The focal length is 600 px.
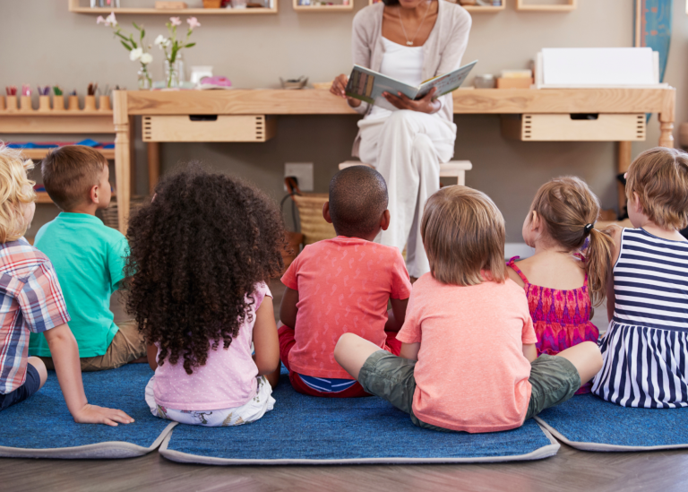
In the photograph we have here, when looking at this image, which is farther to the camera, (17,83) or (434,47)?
(17,83)

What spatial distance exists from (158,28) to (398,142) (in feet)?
5.14

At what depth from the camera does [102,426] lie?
110cm

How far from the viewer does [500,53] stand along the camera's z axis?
289 centimetres

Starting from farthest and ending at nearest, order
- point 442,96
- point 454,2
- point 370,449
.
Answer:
point 454,2, point 442,96, point 370,449

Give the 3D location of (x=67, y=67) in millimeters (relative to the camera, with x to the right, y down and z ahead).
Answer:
(-1381, -891, 3004)

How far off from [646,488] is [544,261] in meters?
0.50

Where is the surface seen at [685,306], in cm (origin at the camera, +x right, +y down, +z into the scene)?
(69, 12, 121)

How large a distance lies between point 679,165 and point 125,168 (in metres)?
2.03

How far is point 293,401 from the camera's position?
49.4 inches

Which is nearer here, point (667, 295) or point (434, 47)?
point (667, 295)

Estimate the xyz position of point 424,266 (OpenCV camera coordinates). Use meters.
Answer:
(0.28, 0.07, 2.13)

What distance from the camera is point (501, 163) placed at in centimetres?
303

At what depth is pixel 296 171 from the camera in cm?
311

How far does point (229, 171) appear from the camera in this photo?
314cm

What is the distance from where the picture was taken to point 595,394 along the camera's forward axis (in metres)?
1.28

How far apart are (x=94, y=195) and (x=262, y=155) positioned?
171 cm

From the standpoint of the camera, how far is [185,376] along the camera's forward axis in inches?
42.7

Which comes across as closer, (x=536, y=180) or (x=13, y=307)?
(x=13, y=307)

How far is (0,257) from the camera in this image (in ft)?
3.51

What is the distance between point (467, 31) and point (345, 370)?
1644 mm

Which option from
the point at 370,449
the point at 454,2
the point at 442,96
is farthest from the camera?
the point at 454,2

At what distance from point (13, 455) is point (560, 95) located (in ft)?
7.13
